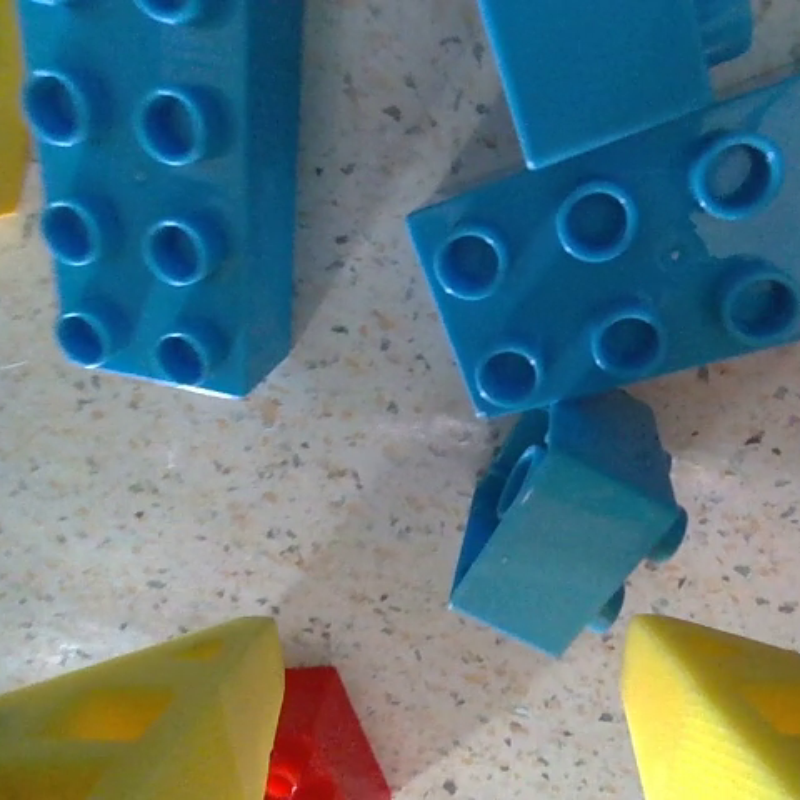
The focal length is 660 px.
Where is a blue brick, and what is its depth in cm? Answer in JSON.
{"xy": [162, 104], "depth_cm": 8.2}
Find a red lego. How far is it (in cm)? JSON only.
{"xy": [322, 754], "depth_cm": 14.3}
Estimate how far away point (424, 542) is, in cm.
13.3
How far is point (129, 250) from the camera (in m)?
0.093
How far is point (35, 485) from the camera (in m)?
0.145
